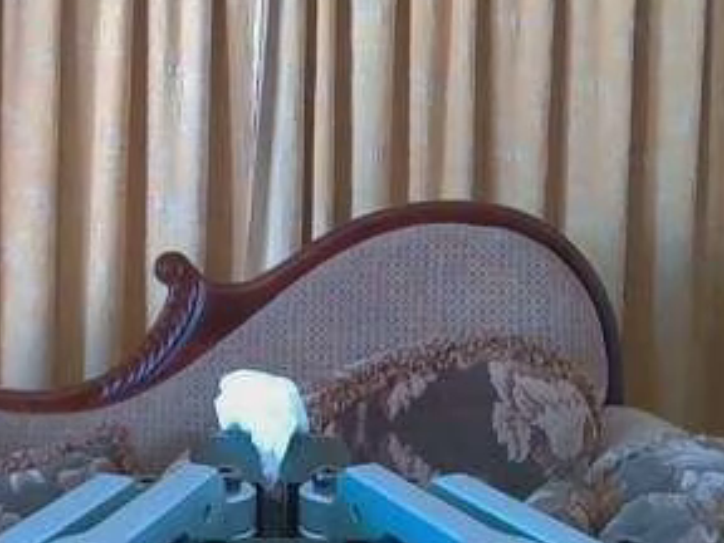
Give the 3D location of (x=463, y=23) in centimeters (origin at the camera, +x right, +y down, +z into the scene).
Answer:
(23.7, -59.2, 238.3)

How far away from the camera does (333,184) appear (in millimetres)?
2367

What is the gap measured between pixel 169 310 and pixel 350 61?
863mm

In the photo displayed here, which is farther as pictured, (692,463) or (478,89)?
(478,89)

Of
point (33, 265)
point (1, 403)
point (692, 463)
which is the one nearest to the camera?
point (692, 463)

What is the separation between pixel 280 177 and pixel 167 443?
820mm

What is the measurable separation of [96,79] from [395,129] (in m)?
0.72

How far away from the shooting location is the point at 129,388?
5.859ft

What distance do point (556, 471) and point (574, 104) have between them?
3.760 feet

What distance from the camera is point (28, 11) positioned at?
2229 millimetres

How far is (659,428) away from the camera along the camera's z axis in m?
1.69

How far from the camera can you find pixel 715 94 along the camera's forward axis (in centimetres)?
246.7

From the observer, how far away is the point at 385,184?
240.1 cm

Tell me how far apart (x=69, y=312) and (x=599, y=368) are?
120.6 centimetres

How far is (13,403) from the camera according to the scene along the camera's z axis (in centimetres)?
174.6

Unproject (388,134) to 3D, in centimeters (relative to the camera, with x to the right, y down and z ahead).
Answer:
(5.8, -33.0, 239.1)

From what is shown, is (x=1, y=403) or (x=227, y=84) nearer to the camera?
(x=1, y=403)

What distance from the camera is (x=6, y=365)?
2.29 m

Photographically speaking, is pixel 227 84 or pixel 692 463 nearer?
pixel 692 463

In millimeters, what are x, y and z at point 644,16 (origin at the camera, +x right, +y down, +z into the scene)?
(660, -607, 2421)

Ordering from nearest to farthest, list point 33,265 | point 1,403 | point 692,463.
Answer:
point 692,463 < point 1,403 < point 33,265

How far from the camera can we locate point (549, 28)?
2408 millimetres

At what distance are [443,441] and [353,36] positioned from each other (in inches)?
45.47
